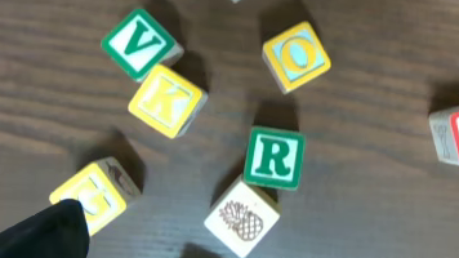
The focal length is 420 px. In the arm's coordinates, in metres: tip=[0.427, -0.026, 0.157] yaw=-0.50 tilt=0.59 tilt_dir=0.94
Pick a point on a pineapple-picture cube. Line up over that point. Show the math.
Pineapple-picture cube: pixel (244, 217)
Where the gripper would land: (262, 171)
Offset right in the image ~ -0.009 m
Offset up in the image ~ -0.023 m
Image right, in the arm's axes = (cos(yaw), sin(yaw)) = (cos(-0.50), sin(-0.50)) = (0.878, -0.479)
Image up, in the arm's axes = (-sin(yaw), cos(yaw)) = (0.479, 0.878)
Move = offset right * image right + offset up * image up = -0.009 * (0.878, -0.479) + (-0.023) * (0.479, 0.878) = (-0.019, -0.016) m
Goal = tip + move = (0.427, -0.026) + (-0.019, -0.016) = (0.408, -0.042) m
Length of the move = sqrt((-0.019)**2 + (-0.016)**2) = 0.025 m
Lined up already (within 0.02 m)? 0.025 >= 0.02, so no
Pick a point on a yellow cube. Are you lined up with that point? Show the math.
Yellow cube: pixel (295, 56)
Where the gripper would land: (262, 171)
Offset right in the image ~ 0.018 m
Offset up in the image ~ 0.063 m
Image right, in the arm's axes = (cos(yaw), sin(yaw)) = (cos(-0.50), sin(-0.50)) = (0.878, -0.479)
Image up, in the arm's axes = (-sin(yaw), cos(yaw)) = (0.479, 0.878)
Move = offset right * image right + offset up * image up = 0.018 * (0.878, -0.479) + 0.063 * (0.479, 0.878) = (0.046, 0.047) m
Goal = tip + move = (0.427, -0.026) + (0.046, 0.047) = (0.473, 0.021) m
Length of the move = sqrt(0.046**2 + 0.047**2) = 0.066 m
Lined up (within 0.02 m)? 0.066 >= 0.02, so no
